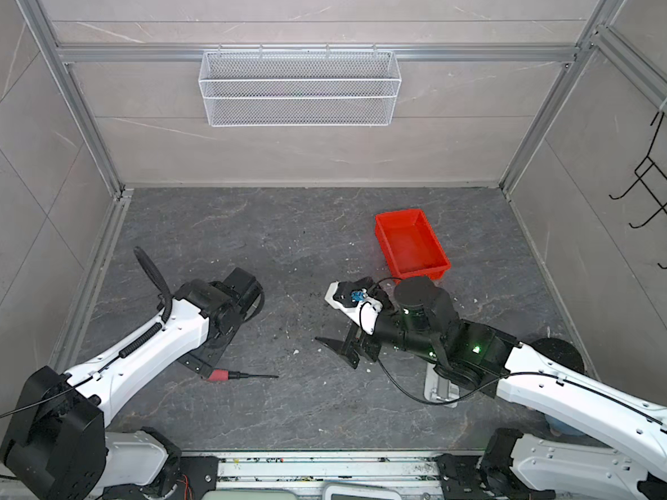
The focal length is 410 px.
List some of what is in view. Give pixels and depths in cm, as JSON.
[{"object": "white wire mesh basket", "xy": [349, 89], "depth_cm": 91.3}]
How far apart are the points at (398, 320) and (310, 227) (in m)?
0.55
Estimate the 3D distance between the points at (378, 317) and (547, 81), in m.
0.80
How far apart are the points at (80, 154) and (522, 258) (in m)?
1.20
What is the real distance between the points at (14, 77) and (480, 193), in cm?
121.0
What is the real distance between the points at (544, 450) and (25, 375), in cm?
69.9
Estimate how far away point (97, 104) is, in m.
1.07
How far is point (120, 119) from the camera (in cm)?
109.1
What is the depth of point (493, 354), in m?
0.53
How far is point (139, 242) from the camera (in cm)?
111.4
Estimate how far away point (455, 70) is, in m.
0.99
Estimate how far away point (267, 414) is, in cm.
82.4
